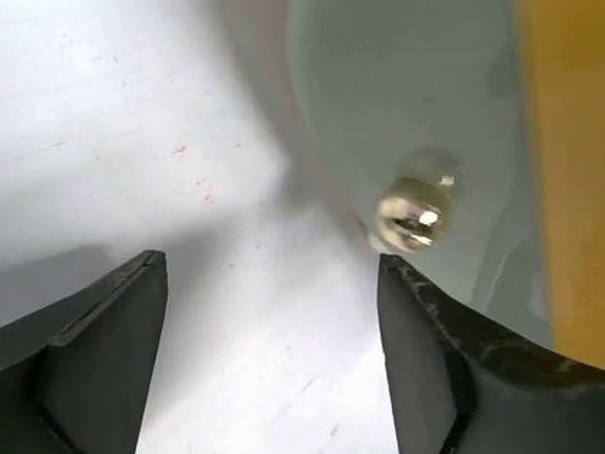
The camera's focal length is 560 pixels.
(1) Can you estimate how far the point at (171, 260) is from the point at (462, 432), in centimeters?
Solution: 12.3
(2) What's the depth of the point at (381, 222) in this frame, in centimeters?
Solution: 17.2
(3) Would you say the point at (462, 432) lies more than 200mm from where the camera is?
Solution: no
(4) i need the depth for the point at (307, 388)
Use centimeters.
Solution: 27.3
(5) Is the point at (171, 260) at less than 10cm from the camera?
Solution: no
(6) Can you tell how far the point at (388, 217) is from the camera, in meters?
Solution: 0.166
